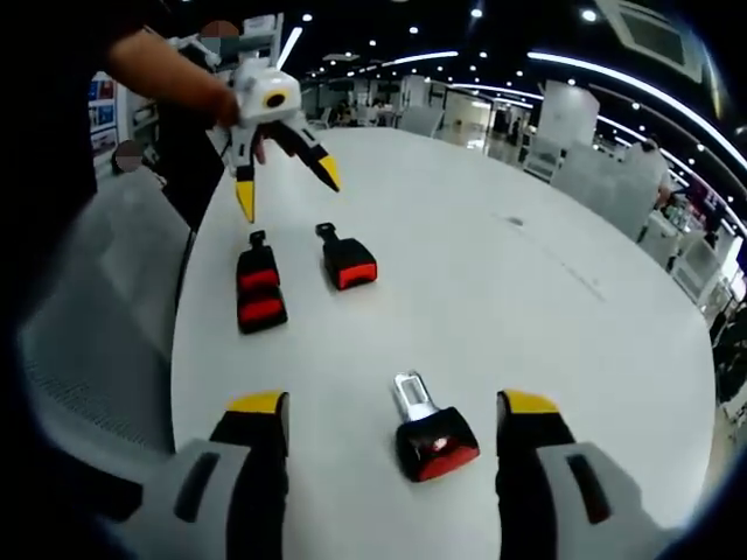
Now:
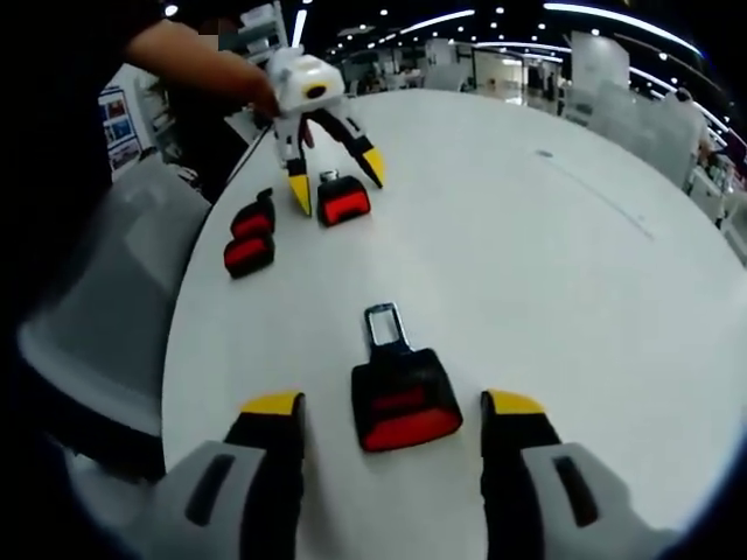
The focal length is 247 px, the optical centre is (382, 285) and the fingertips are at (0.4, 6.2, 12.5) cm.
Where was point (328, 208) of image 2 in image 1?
[342, 274]
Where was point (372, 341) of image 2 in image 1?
[404, 401]
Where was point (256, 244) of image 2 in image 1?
[273, 304]
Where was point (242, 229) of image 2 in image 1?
[250, 281]
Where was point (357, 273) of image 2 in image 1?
[373, 341]
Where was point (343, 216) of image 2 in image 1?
[353, 282]
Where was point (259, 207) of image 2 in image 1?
[262, 257]
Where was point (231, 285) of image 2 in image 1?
[243, 339]
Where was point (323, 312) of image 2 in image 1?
[351, 376]
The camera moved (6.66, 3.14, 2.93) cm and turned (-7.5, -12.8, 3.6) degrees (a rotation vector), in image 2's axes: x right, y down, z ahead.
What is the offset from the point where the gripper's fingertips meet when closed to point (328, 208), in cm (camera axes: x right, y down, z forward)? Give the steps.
In image 1: (342, 274)
Lens distortion: small
Corrected for the turn = (342, 274) rotated by (7.5, 12.8, -3.6) degrees = (396, 242)
Parallax in x = 396 - 328 = 68 px
Pixels from centre = 396 - 382 = 14 px
Depth = (focal length * move right - pixels from centre * move ahead) / parallax = (247 * 6.66 - 14 * 2.93) / 68 = (1645.02 - 41.02) / 68 = 1604 / 68 = 23.6 cm
Right of the camera ≈ -5.4 cm
Down from the camera ≈ -7.9 cm
Offset = (right, down, depth) - fingertips = (-5.4, -7.9, 23.6) - (0.4, 6.2, 12.5) = (-5.8, -14.1, 11.1) cm
Would the fingertips close on that exact spot? no
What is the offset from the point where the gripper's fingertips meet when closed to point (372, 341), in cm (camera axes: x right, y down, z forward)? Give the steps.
In image 1: (404, 401)
Lens distortion: small
Corrected for the turn = (404, 401) rotated by (7.5, 12.8, -3.6) degrees = (465, 365)
Parallax in x = 465 - 372 = 93 px
Pixels from centre = 465 - 382 = 83 px
Depth = (focal length * move right - pixels from centre * move ahead) / parallax = (247 * 6.66 - 83 * 2.93) / 93 = (1645.02 - 243.19) / 93 = 1401.83 / 93 = 15.1 cm
Right of the camera = (x - centre x) * depth / focal length = (372 - 382) * 15.1 / 247 = -0.6 cm
Down from the camera = (y - centre y) * depth / focal length = (341 - 285) * 15.1 / 247 = 3.4 cm
Offset = (right, down, depth) - fingertips = (-0.6, 3.4, 15.1) - (0.4, 6.2, 12.5) = (-1.0, -2.8, 2.6) cm
Would the fingertips close on that exact spot? no
